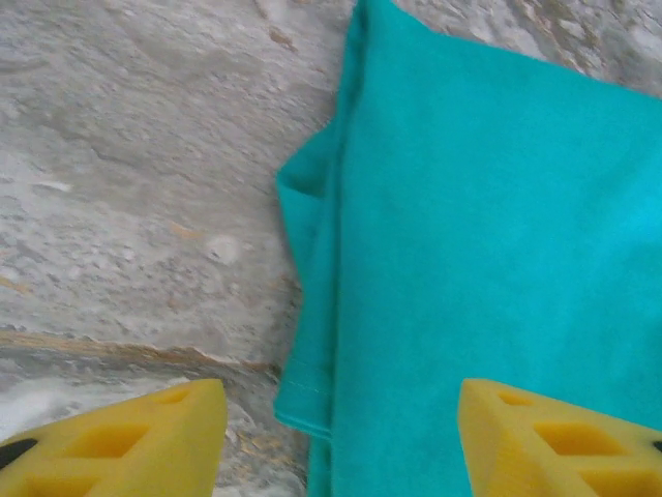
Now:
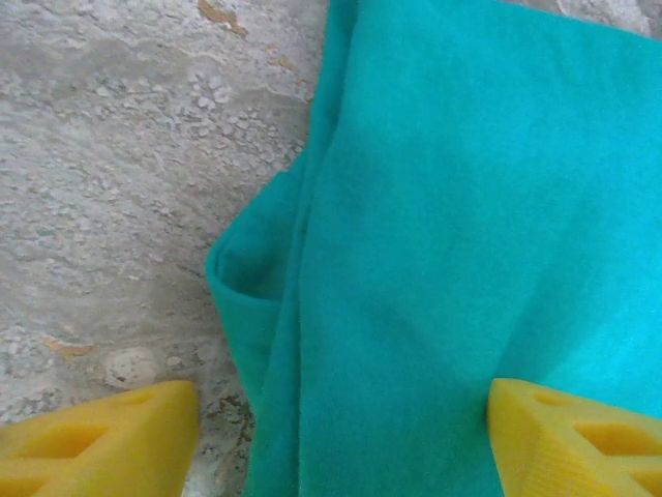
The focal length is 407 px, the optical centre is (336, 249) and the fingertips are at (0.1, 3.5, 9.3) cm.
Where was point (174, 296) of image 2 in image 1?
[249, 205]
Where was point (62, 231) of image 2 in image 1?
[185, 158]
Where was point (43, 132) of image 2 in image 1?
[179, 99]
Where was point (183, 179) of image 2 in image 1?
[258, 133]
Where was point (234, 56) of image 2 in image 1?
[289, 63]
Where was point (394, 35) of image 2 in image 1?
[389, 46]
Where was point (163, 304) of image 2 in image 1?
[242, 209]
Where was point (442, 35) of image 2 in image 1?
[415, 48]
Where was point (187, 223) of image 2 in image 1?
[259, 160]
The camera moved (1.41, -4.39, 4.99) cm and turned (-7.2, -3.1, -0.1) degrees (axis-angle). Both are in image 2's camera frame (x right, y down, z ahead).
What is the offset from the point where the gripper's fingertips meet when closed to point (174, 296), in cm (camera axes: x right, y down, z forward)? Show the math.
Match in image 1: (249, 205)
Lens distortion: small
Without the rotation = (249, 205) rotated by (7.2, 3.1, 0.1) degrees = (270, 153)
Disparity in y = 153 − 296 = -143 px
Pixels from centre = 153 − 249 = -96 px
Depth = (focal length × move down − pixels from centre × move ahead) ÷ disparity = (407 × (-4.39) − (-96) × 4.99) ÷ (-143) = (-1786.73 − (-479.04)) ÷ (-143) = -1307.69 ÷ (-143) = 9.1 cm
Right of the camera = (x − centre x) × depth ÷ focal length = (174 − 336) × 9.1 ÷ 407 = -3.6 cm
Down from the camera = (y − centre y) × depth ÷ focal length = (296 − 249) × 9.1 ÷ 407 = 1.1 cm
From the fingertips = (right, down, depth) − fingertips = (-3.6, 1.1, 9.1) − (0.1, 3.5, 9.3) = (-3.7, -2.4, -0.2) cm
Would the fingertips close on that exact spot? no
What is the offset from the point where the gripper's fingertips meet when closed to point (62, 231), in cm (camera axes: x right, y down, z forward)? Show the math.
Match in image 1: (185, 158)
Lens distortion: small
Without the rotation = (185, 158) rotated by (7.2, 3.1, 0.1) degrees = (205, 104)
Disparity in x = 205 − 62 = 143 px
Pixels from centre = 205 − 336 = -131 px
Depth = (focal length × move right − pixels from centre × move ahead) ÷ disparity = (407 × 1.41 − (-131) × 4.99) ÷ 143 = (573.87 − (-653.69)) ÷ 143 = 1227.56 ÷ 143 = 8.6 cm
Right of the camera = (x − centre x) × depth ÷ focal length = (62 − 336) × 8.6 ÷ 407 = -5.8 cm
Down from the camera = (y − centre y) × depth ÷ focal length = (231 − 249) × 8.6 ÷ 407 = -0.4 cm
From the fingertips = (right, down, depth) − fingertips = (-5.8, -0.4, 8.6) − (0.1, 3.5, 9.3) = (-5.9, -3.9, -0.7) cm
Would the fingertips close on that exact spot? no
